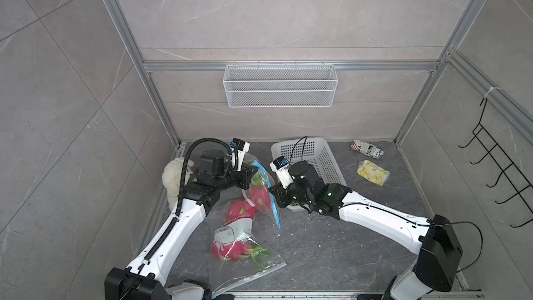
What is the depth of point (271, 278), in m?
0.811
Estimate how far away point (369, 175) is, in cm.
106.0
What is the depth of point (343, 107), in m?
1.107
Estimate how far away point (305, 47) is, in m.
0.890
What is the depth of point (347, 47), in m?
0.895
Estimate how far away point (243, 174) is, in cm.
68.5
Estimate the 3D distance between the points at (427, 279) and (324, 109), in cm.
81.2
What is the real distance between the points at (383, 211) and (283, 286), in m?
0.477
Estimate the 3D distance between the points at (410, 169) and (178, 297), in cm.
114.5
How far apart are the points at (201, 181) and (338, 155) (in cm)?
76.4
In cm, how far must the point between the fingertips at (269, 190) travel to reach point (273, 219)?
10.3
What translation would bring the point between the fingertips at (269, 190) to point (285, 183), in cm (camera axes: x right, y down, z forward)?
5.1, -3.2, -9.8
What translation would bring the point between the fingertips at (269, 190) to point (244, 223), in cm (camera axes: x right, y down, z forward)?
-8.8, 11.9, 1.9
